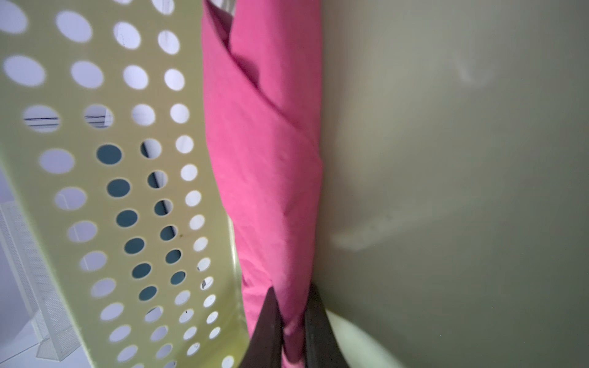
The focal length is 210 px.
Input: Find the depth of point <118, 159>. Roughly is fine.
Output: 10 centimeters.
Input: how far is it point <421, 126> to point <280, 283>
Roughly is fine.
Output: 6 centimeters.
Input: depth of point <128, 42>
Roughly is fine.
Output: 9 centimeters.
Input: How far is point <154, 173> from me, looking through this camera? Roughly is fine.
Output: 11 centimeters.
